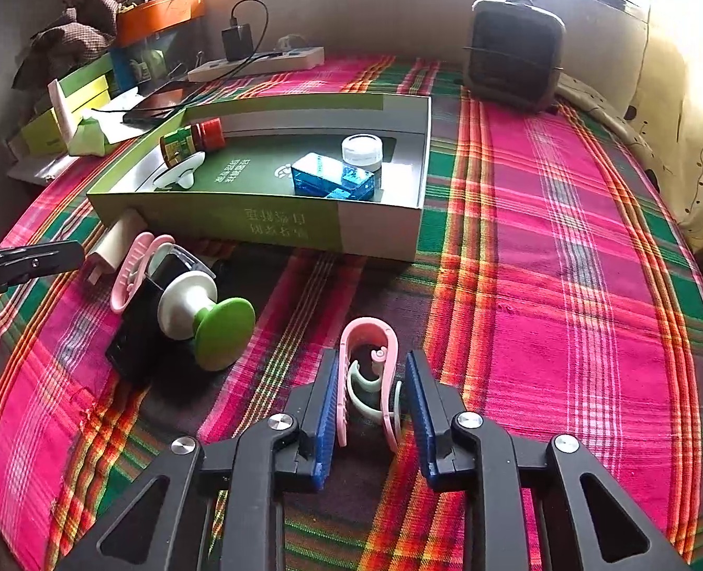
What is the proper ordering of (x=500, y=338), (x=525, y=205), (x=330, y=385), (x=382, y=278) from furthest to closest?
(x=525, y=205), (x=382, y=278), (x=500, y=338), (x=330, y=385)

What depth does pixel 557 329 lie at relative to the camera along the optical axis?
13.0 centimetres

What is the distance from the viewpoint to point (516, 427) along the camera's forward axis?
0.349ft

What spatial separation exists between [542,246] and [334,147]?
168mm

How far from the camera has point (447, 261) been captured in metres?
0.16

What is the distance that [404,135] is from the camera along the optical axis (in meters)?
0.24

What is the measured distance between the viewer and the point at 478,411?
4.45 inches

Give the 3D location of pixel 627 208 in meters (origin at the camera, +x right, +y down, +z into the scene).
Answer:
(0.226, -0.063, 0.187)

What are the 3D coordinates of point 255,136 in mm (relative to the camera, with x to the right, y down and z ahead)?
(-89, -135, 262)

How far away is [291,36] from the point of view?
0.43 m

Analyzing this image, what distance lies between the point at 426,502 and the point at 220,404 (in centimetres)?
9.0

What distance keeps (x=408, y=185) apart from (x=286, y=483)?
18.2cm

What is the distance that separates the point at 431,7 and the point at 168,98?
1.480 feet

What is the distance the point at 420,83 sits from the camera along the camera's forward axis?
1.151 ft

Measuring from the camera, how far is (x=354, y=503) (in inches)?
3.77

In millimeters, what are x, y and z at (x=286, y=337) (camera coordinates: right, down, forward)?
(-29, 23, 140)

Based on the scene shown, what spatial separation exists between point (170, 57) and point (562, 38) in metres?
0.73

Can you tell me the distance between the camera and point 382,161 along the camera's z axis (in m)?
0.22

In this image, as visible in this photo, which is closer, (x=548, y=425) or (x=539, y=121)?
(x=548, y=425)

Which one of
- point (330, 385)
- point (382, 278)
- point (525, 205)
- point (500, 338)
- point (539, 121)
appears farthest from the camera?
point (539, 121)

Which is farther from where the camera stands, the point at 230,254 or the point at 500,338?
the point at 230,254

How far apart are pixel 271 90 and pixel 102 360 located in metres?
0.35
